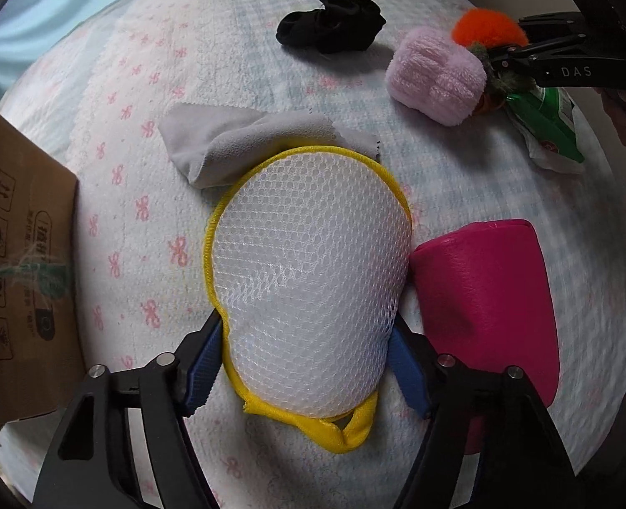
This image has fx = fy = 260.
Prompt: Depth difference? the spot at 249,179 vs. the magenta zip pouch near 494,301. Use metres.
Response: 0.021 metres

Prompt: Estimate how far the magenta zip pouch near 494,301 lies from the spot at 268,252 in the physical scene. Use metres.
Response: 0.088 metres

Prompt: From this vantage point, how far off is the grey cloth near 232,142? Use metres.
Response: 0.091 metres

